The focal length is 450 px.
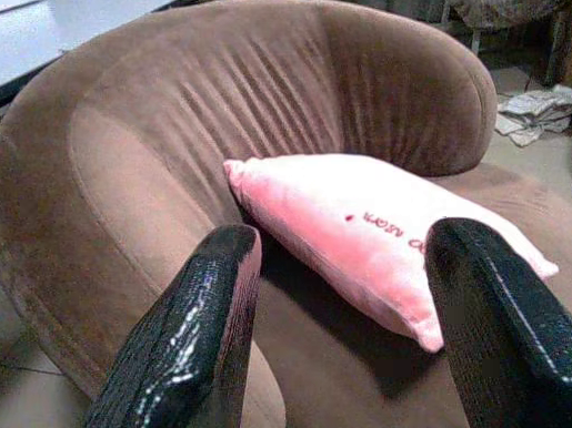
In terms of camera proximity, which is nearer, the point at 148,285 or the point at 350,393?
the point at 148,285

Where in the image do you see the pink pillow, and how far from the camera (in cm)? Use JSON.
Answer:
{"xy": [375, 230], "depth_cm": 50.0}

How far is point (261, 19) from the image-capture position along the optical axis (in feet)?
2.449

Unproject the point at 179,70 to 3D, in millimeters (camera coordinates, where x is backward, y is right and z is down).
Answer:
(-632, -148, -200)

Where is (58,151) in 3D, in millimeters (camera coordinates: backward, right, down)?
(-459, -225, -62)

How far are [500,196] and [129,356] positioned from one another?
808 millimetres

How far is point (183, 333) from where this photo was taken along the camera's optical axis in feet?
0.209

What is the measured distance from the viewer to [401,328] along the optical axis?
0.438m

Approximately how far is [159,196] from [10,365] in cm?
84.6

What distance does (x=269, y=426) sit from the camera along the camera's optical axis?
425 mm

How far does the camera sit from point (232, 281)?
7.3 centimetres

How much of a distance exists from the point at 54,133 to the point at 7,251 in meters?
0.139

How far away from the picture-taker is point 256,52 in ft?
2.375

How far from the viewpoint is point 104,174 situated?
45.7 centimetres

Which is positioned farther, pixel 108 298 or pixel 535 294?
pixel 108 298

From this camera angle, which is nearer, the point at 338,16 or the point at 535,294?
the point at 535,294

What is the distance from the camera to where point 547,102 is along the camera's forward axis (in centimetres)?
153.3

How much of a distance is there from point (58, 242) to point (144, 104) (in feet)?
0.793
